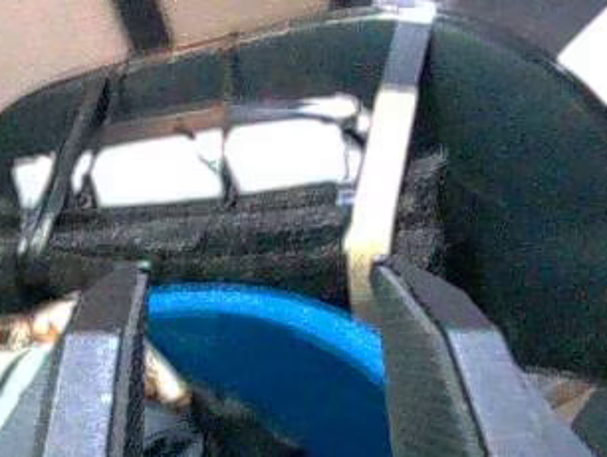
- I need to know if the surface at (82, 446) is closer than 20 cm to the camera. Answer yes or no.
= yes
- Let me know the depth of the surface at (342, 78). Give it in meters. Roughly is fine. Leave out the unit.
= 0.43
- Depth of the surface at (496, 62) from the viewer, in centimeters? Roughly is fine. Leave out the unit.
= 40
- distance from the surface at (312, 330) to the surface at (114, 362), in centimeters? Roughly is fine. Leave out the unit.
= 27
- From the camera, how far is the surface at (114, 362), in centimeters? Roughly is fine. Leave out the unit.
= 8
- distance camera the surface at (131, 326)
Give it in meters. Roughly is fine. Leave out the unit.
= 0.09
